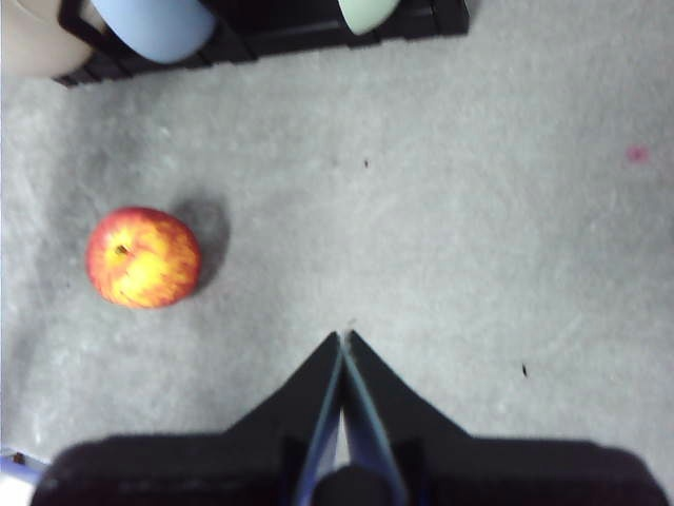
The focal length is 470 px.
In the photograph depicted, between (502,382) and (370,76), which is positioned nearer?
(502,382)

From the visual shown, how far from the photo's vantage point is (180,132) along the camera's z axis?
0.41 m

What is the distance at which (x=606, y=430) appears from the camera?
245 mm

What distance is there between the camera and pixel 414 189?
30.8 centimetres

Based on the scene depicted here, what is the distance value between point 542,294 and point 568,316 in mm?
17

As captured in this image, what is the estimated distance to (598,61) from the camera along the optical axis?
27.4 centimetres

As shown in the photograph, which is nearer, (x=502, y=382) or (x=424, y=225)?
(x=502, y=382)

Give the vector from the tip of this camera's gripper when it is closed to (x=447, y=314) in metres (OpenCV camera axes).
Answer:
(0.062, 0.012, 0.154)

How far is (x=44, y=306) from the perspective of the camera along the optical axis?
0.44 meters

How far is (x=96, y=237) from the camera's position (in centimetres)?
33.6

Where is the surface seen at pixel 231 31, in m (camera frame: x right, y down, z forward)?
(-0.084, -0.163, 0.352)

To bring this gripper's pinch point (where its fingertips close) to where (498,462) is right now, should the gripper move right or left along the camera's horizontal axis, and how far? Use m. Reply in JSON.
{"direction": "right", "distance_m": 0.018}

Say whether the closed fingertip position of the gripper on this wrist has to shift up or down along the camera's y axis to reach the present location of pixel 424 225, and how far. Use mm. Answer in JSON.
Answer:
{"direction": "up", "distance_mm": 43}

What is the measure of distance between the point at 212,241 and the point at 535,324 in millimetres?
241

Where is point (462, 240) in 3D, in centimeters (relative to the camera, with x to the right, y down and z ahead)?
(7.2, -0.7, 29.0)

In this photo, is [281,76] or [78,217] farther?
[78,217]

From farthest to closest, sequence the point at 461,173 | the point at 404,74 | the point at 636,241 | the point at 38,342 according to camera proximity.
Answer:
the point at 38,342 → the point at 404,74 → the point at 461,173 → the point at 636,241

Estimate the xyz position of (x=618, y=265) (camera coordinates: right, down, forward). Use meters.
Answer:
(0.145, 0.007, 0.253)

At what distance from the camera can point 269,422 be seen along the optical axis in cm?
8.3

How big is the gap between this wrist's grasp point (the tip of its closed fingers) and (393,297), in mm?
172

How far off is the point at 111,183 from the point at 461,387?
34.8 centimetres

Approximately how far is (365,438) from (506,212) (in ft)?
0.71

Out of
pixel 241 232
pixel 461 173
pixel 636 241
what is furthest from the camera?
pixel 241 232

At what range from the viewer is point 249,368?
1.119ft

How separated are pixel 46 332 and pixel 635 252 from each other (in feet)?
1.54

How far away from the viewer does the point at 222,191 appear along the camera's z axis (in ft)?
1.23

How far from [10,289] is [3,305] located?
1.7 centimetres
